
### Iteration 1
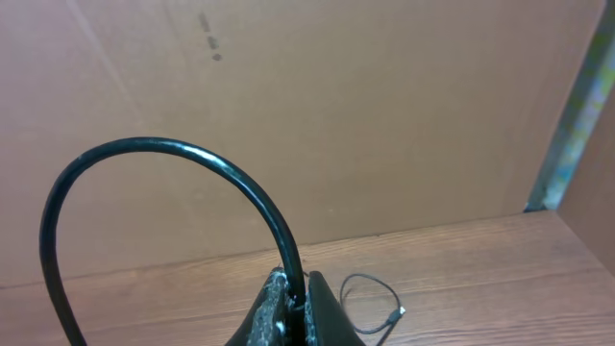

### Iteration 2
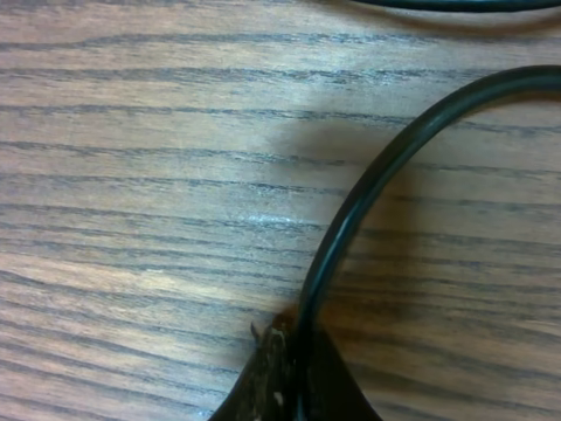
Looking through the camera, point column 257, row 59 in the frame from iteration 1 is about 54.3 cm away.
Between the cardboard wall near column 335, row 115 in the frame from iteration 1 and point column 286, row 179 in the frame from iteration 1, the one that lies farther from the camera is point column 286, row 179 in the frame from iteration 1.
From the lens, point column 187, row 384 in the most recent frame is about 10.6 cm away.
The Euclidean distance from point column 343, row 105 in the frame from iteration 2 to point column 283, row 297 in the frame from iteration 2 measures 5.1 cm.
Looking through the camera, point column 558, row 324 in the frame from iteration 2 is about 9.0 cm away.
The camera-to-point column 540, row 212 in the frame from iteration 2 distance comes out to 8.7 cm.
